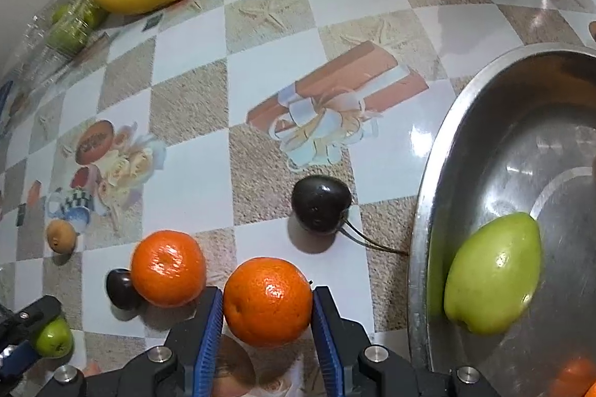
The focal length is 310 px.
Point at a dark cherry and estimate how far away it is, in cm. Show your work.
Location: (320, 199)
Edges: (291, 195), (347, 212)
Size in pixels = √((347 - 291)² + (212 - 195)²) = 59 px
Real size ≈ 2.6 cm
Depth = focal length · real size / size in pixels = 310 · 2.6 / 59 = 13.7 cm
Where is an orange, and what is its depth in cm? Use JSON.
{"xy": [269, 298], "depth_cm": 10.5}
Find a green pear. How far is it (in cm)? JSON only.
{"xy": [493, 275], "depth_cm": 8.8}
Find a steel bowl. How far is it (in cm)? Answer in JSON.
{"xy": [522, 141], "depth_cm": 11.6}
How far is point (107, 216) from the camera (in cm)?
20.7
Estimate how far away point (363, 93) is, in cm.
15.6
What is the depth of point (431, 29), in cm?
14.7
